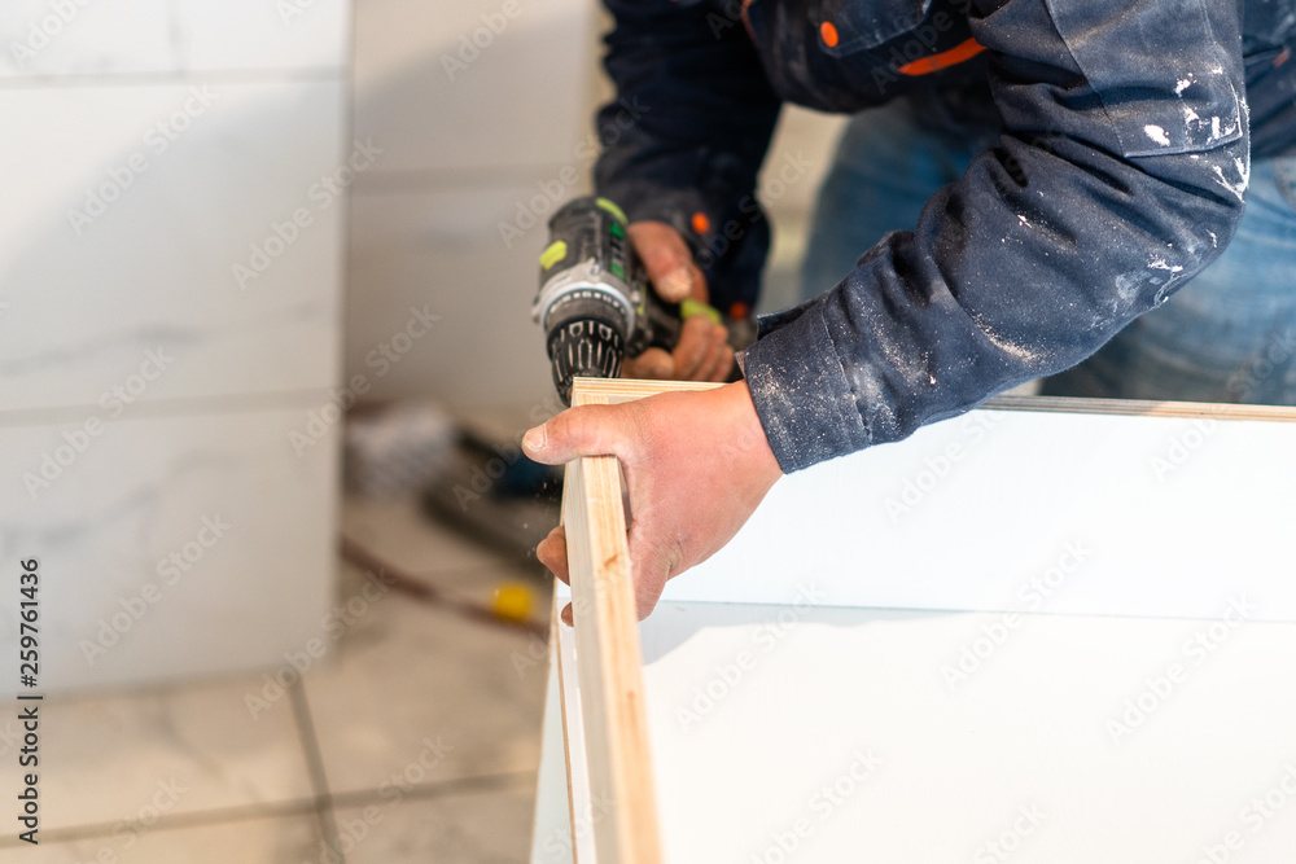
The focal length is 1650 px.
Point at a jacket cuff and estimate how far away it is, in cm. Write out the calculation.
Position in the image: (802, 390)
Edges: (780, 312), (822, 460)
Span in the image = sqrt((822 - 780)**2 + (460 - 312)**2) = 154 px
True span ~ 10.1 cm
Depth = focal length * true span / span in the image = 1650 * 10.1 / 154 = 108.2 cm
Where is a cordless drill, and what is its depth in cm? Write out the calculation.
Position in the image: (599, 297)
Edges: (578, 198), (617, 375)
Span in the image = sqrt((617 - 578)**2 + (375 - 198)**2) = 181 px
True span ~ 13.9 cm
Depth = focal length * true span / span in the image = 1650 * 13.9 / 181 = 126.7 cm
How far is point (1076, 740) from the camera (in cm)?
113.9
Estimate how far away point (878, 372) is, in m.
1.07
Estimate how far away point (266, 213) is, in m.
1.58
